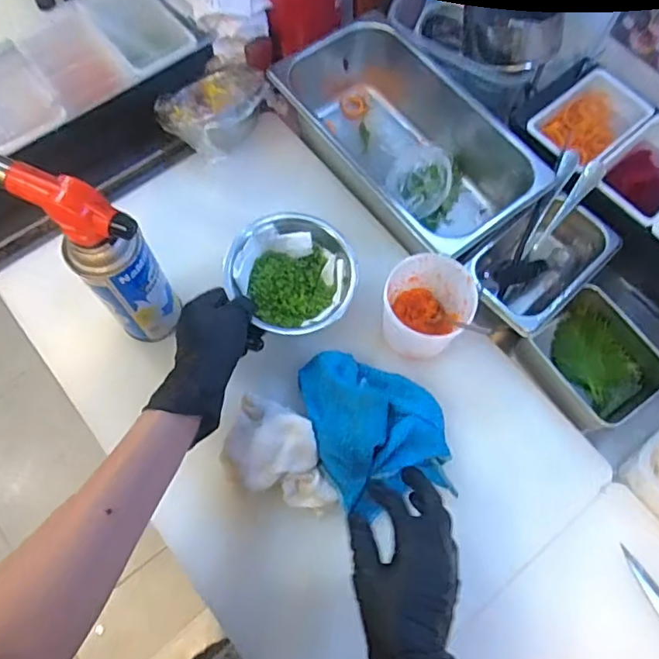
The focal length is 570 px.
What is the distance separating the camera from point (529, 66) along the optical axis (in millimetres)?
711

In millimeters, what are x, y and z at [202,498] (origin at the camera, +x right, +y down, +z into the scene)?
(-128, 170, 573)

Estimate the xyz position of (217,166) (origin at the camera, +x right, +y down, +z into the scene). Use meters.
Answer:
(-0.143, -0.208, 0.727)

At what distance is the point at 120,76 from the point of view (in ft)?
2.296

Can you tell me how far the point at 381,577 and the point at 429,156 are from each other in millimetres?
516

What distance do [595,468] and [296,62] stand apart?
577 mm

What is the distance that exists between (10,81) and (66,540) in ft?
1.866

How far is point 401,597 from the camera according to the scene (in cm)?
42.6

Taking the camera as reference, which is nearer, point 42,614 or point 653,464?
point 42,614

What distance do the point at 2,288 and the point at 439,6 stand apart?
2.215ft

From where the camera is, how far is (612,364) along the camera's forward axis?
25.14 inches

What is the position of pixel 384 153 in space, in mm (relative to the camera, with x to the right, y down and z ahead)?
(72, -228, 741)

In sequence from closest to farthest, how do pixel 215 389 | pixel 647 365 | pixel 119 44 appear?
pixel 215 389 < pixel 647 365 < pixel 119 44

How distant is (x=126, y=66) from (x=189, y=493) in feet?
1.692

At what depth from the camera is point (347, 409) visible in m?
0.557

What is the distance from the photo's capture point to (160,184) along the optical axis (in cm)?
70.9

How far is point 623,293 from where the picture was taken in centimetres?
70.7

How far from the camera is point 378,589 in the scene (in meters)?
0.436

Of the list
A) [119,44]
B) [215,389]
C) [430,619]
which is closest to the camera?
[430,619]

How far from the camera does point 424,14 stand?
2.571 ft

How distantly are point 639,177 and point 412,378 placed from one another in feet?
1.295

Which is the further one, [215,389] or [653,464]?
[653,464]
